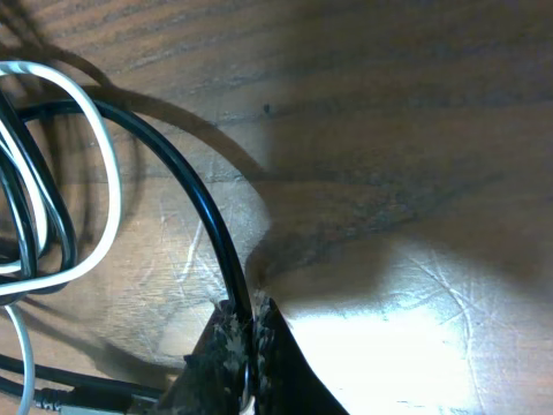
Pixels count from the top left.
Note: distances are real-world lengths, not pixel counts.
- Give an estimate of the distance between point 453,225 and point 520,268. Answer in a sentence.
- Point 453,225 and point 520,268 sit about 1.6 cm from each other.
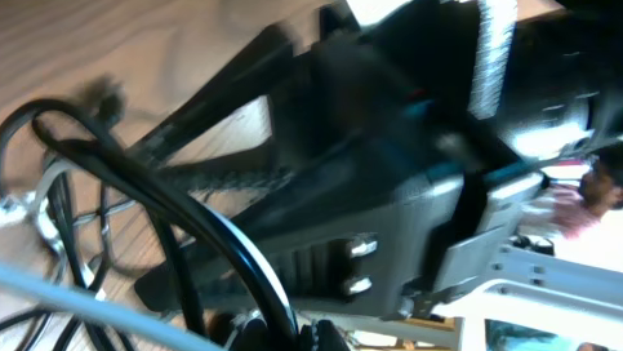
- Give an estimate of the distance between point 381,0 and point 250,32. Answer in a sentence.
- Point 381,0 and point 250,32 sit about 32.8 cm from each other.
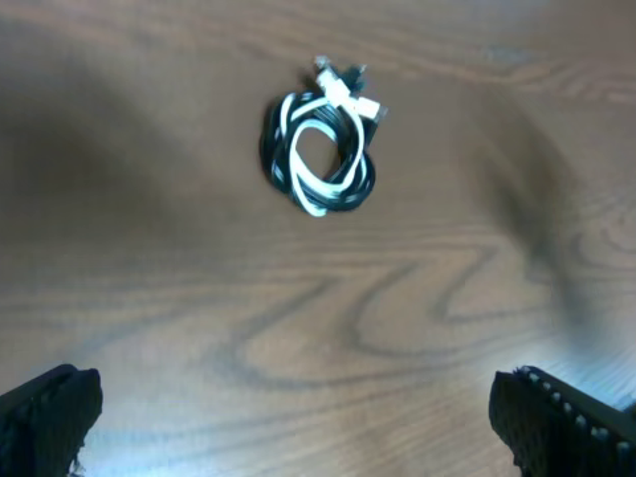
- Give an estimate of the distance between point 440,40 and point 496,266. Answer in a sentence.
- Point 440,40 and point 496,266 sit about 24.3 cm from each other.
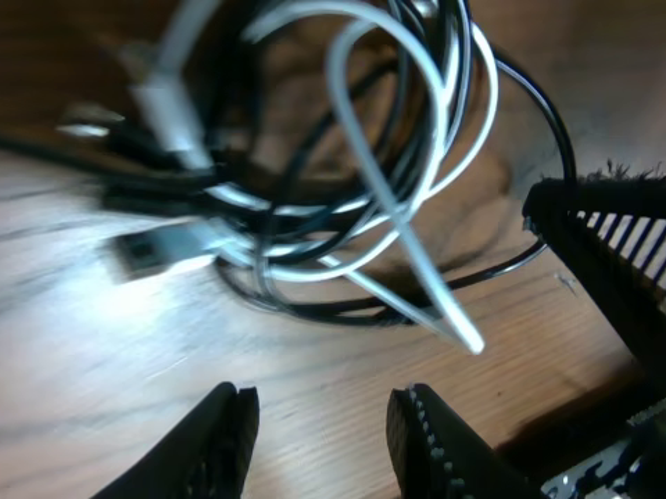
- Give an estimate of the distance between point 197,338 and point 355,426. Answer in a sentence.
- Point 197,338 and point 355,426 sit about 9.6 cm from each other.
